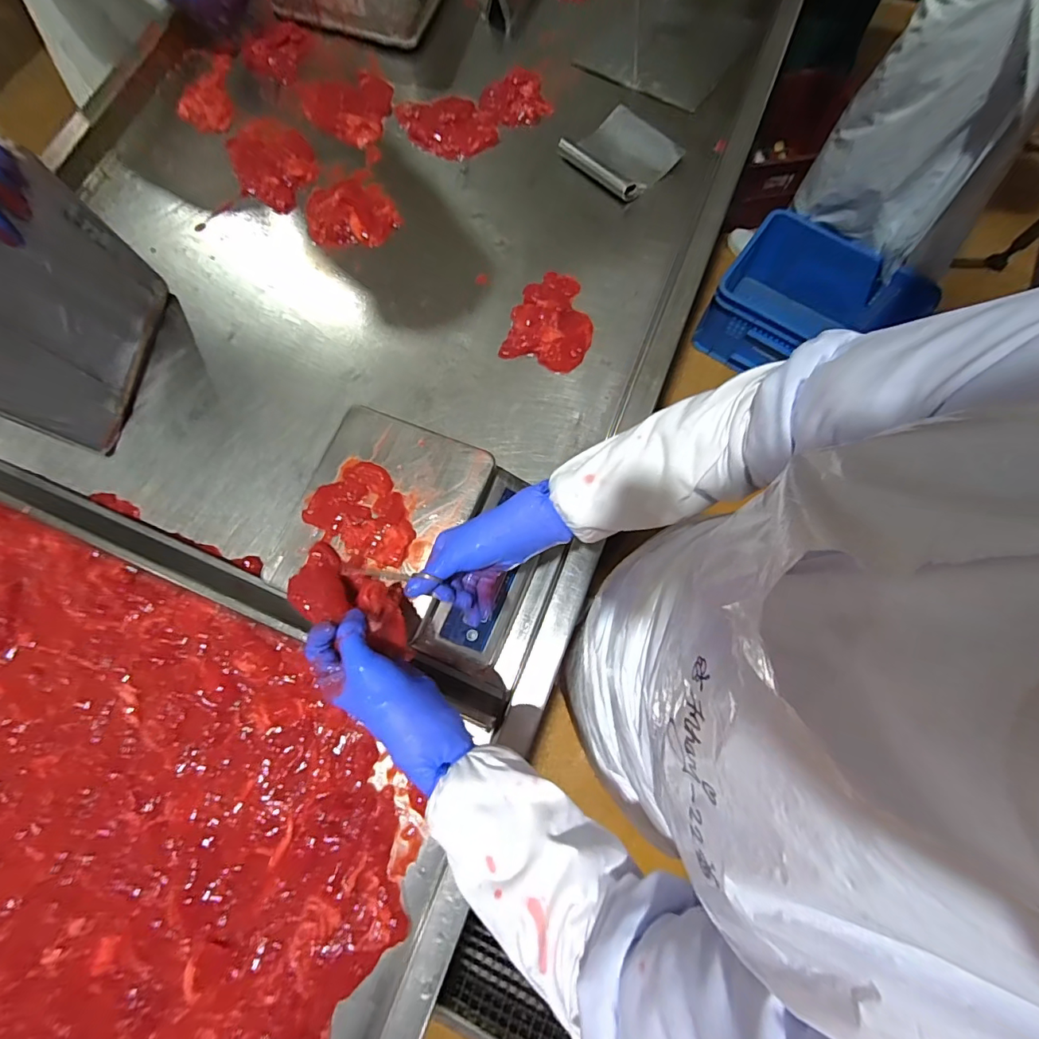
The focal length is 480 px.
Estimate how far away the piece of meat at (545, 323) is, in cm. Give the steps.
Endpoints: (569, 276), (540, 365)
Real span ≈ 13.8 cm
Apparent span = sqrt((569 - 540)^2 + (365 - 276)^2) = 94 px
Distance = focal length * real span / apparent span = 480 * 13.8 / 94 = 70.5 cm
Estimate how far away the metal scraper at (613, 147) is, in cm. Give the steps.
Endpoints: (561, 138), (640, 195)
Real span ≈ 16.0 cm
Apparent span = sqrt((640 - 561)^2 + (195 - 138)^2) = 97 px
Distance = focal length * real span / apparent span = 480 * 16.0 / 97 = 79.2 cm
